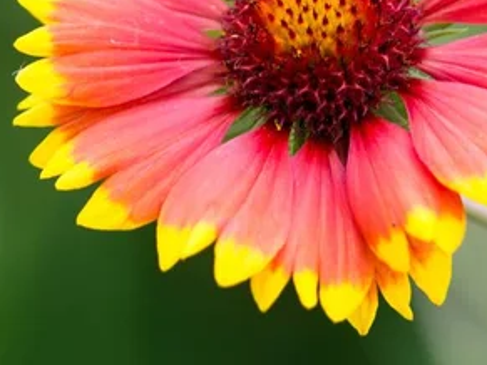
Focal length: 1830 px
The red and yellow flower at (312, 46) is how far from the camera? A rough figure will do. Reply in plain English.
The camera is separated from the red and yellow flower at (312, 46) by 20 cm.

